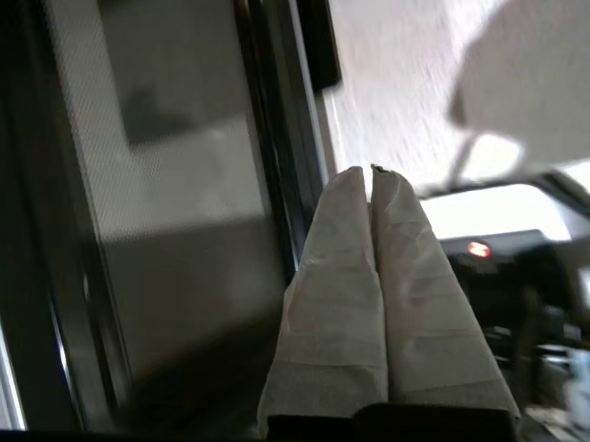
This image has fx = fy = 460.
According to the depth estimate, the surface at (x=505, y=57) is 12 in from the camera.
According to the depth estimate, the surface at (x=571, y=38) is 11 in from the camera.
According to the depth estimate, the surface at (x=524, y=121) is 12 in from the camera.
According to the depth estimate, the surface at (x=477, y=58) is 13 in from the camera.
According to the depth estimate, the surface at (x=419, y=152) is 14 in from the camera.
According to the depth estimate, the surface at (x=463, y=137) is 13 in from the camera.
